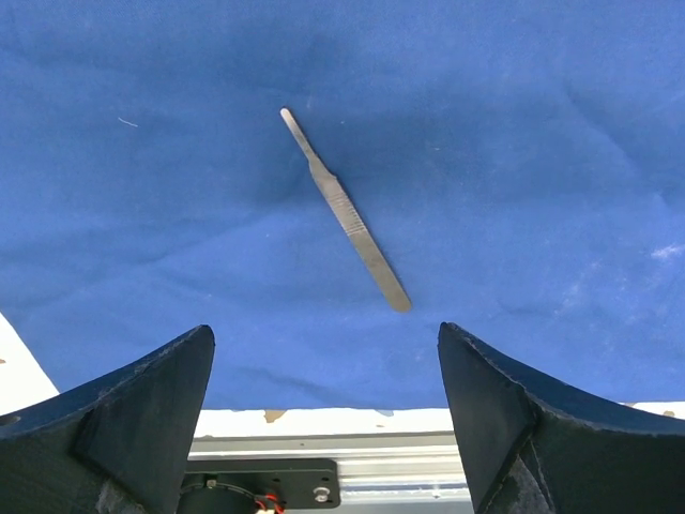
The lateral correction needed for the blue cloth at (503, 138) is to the right.
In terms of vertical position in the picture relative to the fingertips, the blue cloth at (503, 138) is further up.
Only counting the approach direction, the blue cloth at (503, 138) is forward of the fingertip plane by 7.3 cm.
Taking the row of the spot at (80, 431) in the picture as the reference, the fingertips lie above it.
